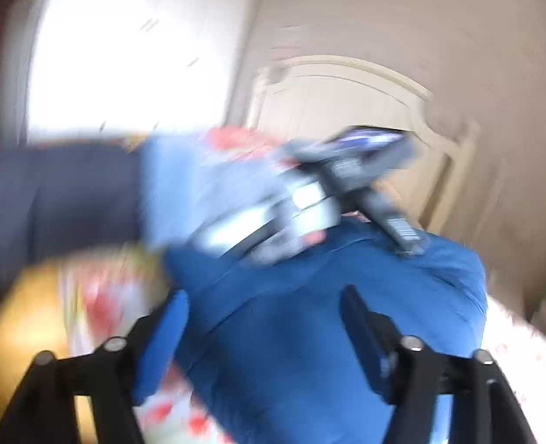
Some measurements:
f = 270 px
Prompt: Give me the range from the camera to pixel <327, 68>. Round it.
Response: approx. 55 inches

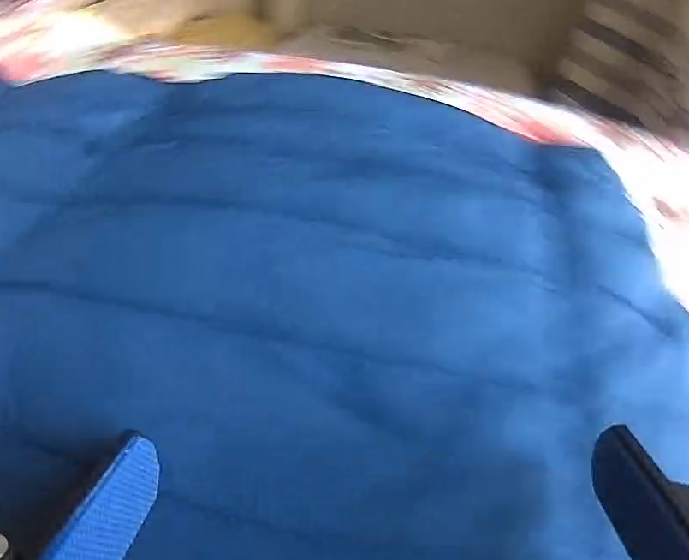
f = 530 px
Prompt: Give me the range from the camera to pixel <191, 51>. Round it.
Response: approx. 19 inches

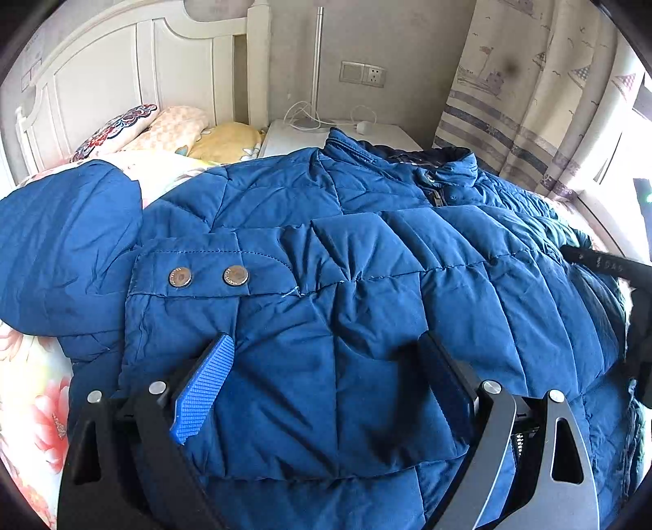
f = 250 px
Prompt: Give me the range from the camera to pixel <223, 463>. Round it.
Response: approx. 3 inches

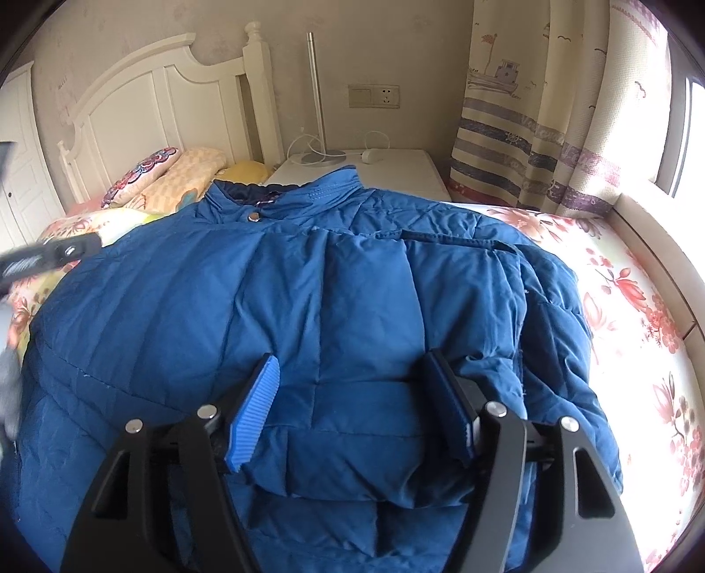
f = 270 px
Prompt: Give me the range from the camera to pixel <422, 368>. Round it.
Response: approx. 4 inches

